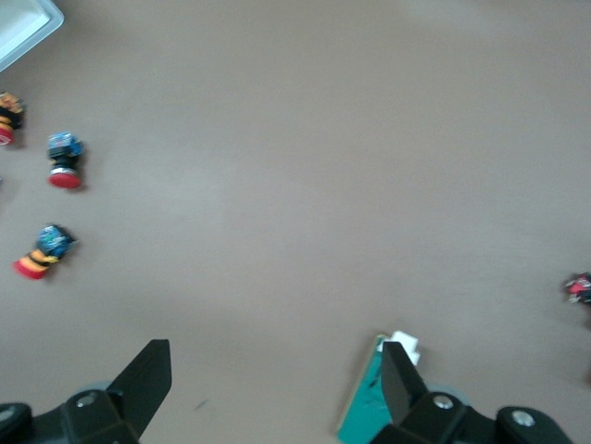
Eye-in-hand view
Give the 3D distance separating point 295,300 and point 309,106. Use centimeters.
Between point 295,300 and point 309,106, the distance is 26.4 cm.

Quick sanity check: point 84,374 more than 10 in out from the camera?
yes

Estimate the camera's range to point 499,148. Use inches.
The camera is separated from point 499,148 by 17.5 in.

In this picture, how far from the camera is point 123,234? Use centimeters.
From the lens, point 123,234 is about 50.2 cm away.

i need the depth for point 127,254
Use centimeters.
Point 127,254 lies at roughly 49.5 cm from the camera.

